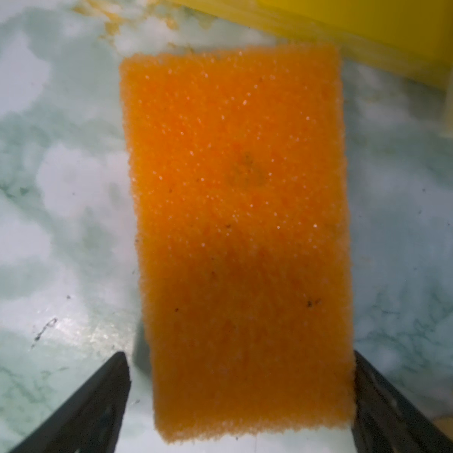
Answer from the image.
the orange rectangular foam sponge approach depth from the gripper tips: 22 mm
wrist-cam end effector alignment to the orange rectangular foam sponge: 1 mm right / 79 mm up
